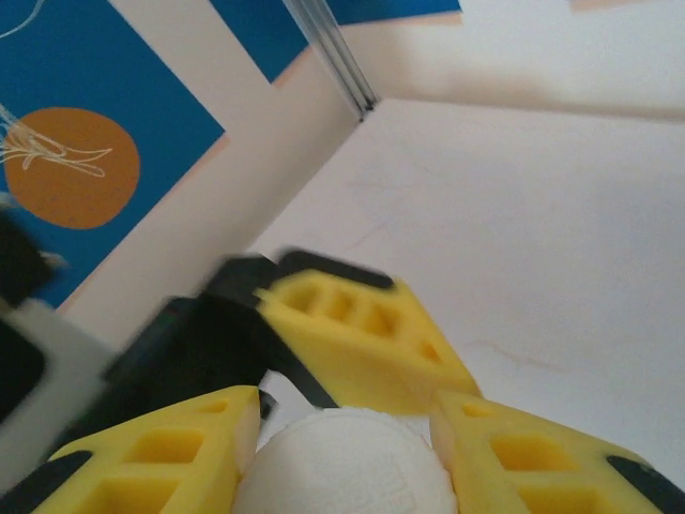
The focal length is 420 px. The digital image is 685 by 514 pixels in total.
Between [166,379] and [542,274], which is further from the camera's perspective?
[542,274]

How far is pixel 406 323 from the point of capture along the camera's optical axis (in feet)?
0.362

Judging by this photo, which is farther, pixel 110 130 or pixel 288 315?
pixel 110 130

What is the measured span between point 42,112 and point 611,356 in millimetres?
662

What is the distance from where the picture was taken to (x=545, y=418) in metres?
0.320

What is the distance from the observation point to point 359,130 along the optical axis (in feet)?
2.333

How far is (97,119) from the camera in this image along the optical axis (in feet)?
1.813

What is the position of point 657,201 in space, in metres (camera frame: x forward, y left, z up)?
(0.373, -0.284, 0.049)

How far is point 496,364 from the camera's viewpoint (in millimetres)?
363

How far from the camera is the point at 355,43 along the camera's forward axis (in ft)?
2.256

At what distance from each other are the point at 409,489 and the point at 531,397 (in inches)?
11.99

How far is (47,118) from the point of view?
1.708 ft

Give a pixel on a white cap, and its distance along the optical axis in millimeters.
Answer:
[338,471], 76 millimeters

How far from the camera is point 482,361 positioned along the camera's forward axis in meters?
0.371

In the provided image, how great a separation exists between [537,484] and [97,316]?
70.0 centimetres

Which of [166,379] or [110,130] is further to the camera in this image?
[110,130]

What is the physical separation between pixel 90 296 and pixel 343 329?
626mm

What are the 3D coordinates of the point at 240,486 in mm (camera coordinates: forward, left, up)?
(73, 18, -40)
